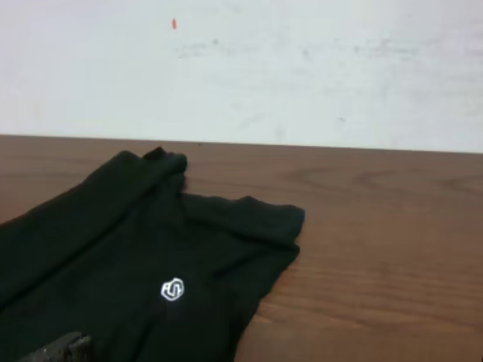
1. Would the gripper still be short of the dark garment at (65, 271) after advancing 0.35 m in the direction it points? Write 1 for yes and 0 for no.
0
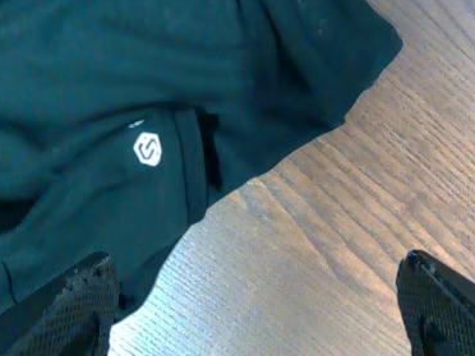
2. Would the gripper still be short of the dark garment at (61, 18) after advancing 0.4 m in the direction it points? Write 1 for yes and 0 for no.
0
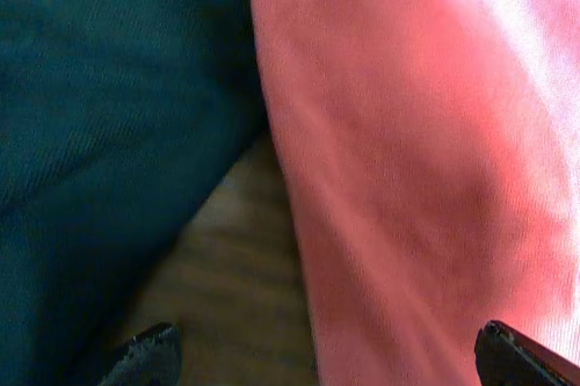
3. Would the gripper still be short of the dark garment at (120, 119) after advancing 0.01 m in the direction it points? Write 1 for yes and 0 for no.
1
